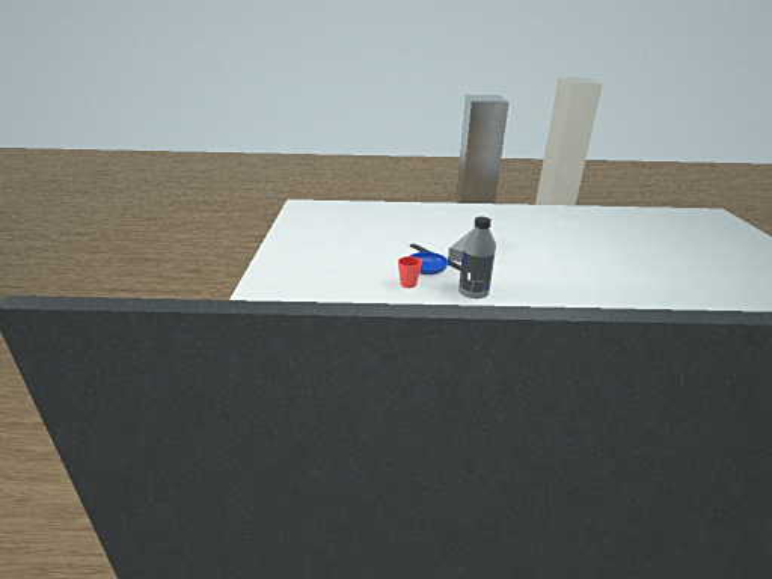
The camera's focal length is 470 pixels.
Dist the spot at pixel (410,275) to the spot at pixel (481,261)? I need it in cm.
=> 14cm
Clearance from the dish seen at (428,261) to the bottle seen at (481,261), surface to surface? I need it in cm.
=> 5cm
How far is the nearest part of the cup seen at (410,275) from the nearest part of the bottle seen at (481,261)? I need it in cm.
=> 8cm
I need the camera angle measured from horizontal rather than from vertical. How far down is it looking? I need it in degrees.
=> 30 degrees
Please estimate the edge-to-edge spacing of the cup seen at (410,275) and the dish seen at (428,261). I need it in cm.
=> 2cm
